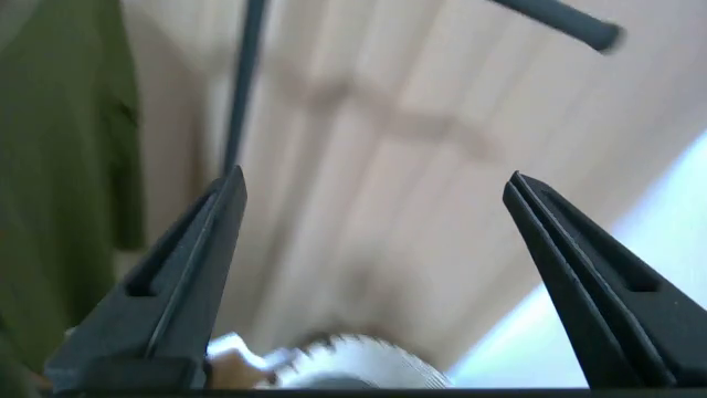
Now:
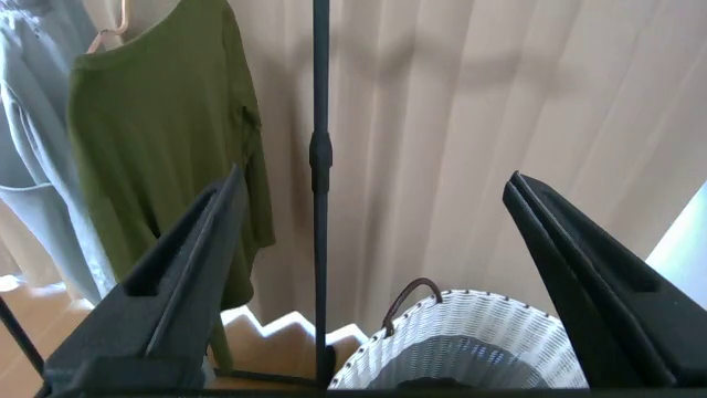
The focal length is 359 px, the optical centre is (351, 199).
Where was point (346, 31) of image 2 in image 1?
[276, 51]
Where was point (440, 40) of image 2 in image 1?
[378, 84]
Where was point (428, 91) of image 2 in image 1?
[356, 131]
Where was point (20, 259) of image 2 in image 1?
out of view
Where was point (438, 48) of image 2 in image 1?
[375, 91]
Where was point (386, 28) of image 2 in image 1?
[323, 58]
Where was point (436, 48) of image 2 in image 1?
[373, 91]
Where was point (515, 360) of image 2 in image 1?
out of view
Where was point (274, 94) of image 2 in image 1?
[177, 99]
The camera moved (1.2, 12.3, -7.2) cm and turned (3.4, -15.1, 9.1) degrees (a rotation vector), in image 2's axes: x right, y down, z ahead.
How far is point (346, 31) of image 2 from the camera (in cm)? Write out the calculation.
In image 1: (276, 51)
Lens distortion: small
With the camera's turn undone = (276, 51) rotated by (-3.4, 15.1, -9.1) degrees = (352, 85)
Disparity in y = 85 - 31 = 54 px
Pixels from centre = 85 - 199 = -114 px
Depth = (focal length · move down - pixels from centre · move ahead) / disparity = (359 · 12.3 - (-114) · (-7.2)) / 54 = (4415.7 - 820.8) / 54 = 3594.9 / 54 = 66.6 cm
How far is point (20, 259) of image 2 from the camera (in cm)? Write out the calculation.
In image 1: out of view, so can't triangulate
Depth by eye ≈ 102.9 cm
